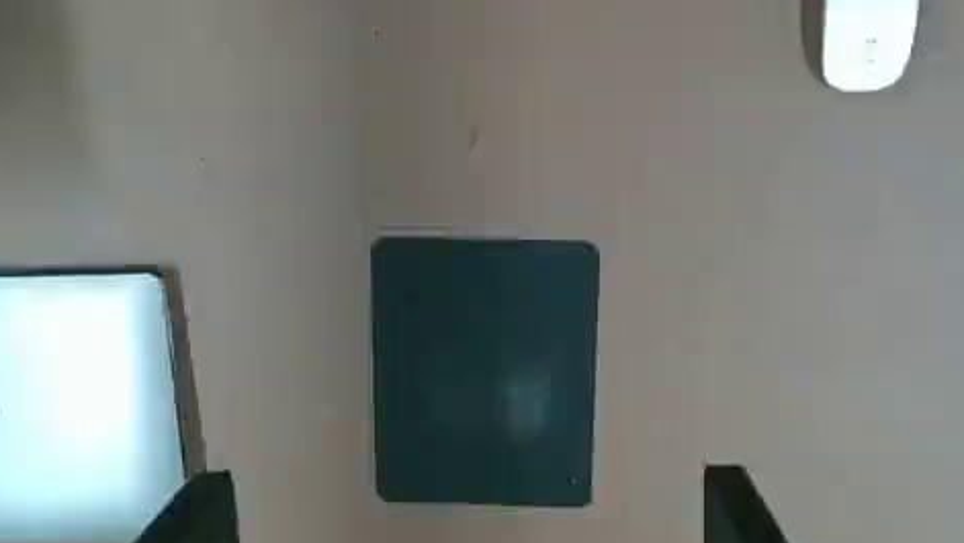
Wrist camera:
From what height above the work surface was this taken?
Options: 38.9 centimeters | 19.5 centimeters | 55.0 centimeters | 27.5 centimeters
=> 55.0 centimeters
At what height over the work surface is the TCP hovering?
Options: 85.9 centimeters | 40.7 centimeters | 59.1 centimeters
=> 40.7 centimeters
